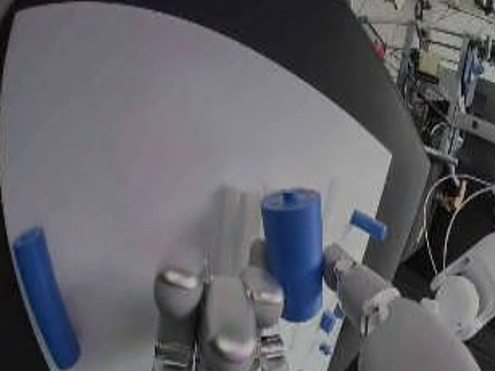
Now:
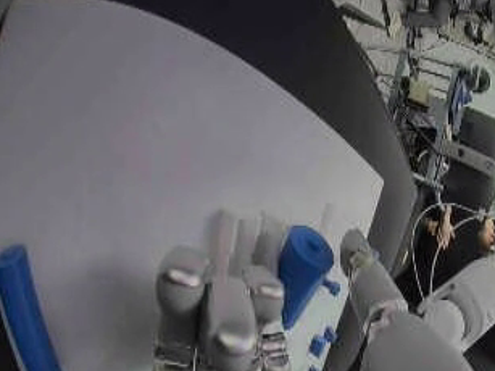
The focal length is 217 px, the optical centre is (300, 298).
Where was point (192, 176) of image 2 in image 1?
[194, 158]
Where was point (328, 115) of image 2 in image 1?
[328, 89]
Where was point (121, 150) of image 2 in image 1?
[126, 140]
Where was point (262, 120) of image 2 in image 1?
[260, 99]
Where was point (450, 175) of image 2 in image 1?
[464, 147]
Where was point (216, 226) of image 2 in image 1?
[220, 204]
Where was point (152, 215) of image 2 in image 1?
[158, 197]
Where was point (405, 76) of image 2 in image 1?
[414, 48]
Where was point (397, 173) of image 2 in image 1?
[406, 147]
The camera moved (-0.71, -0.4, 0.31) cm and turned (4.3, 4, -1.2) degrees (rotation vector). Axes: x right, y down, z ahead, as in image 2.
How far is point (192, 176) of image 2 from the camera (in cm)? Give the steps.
Same point in image 1: (194, 158)
Lens distortion: too large to triangulate
Estimated depth ≈ 9.3 cm
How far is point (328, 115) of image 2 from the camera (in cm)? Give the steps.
Same point in image 1: (328, 89)
Lens distortion: too large to triangulate
Estimated depth ≈ 15.3 cm
